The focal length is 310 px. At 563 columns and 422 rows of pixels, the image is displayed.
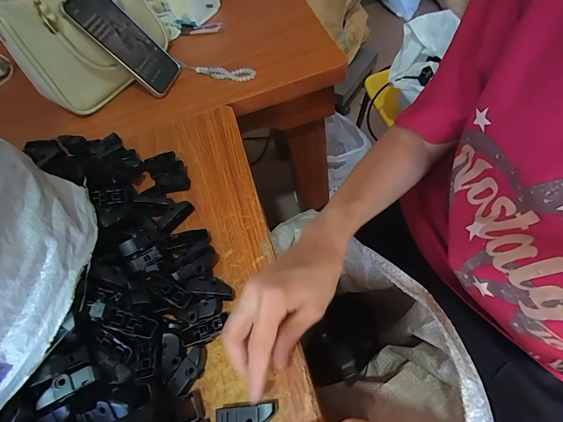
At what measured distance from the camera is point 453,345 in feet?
0.957

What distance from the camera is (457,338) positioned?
29.9cm

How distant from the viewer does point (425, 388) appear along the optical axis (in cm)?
36.6

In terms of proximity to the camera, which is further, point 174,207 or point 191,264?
point 174,207

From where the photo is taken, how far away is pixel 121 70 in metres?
0.512

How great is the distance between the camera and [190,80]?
0.529 metres

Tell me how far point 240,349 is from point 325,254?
0.337 ft

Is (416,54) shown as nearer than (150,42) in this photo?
No

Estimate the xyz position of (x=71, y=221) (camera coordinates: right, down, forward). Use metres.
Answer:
(-0.202, 0.010, 0.294)

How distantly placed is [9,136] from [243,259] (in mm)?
523

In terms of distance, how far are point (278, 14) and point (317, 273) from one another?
1.731 feet

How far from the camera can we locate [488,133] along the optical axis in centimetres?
24.1

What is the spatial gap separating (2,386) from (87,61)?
45.0 cm

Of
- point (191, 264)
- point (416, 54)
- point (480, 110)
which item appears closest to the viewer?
point (480, 110)

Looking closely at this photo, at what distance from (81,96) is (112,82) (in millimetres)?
53

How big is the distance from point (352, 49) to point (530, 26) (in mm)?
1112

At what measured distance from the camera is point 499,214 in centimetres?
26.1

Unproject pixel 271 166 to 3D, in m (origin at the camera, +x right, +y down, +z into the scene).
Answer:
(-0.037, -0.168, 1.155)

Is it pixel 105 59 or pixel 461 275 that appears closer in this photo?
pixel 461 275

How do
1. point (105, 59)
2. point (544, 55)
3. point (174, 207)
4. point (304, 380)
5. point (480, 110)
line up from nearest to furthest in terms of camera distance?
point (544, 55) → point (480, 110) → point (304, 380) → point (174, 207) → point (105, 59)

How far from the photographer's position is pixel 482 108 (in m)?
0.241

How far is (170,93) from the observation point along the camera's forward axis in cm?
50.9

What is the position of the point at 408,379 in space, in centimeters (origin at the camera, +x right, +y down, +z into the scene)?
(15.8, 21.0, 37.9)
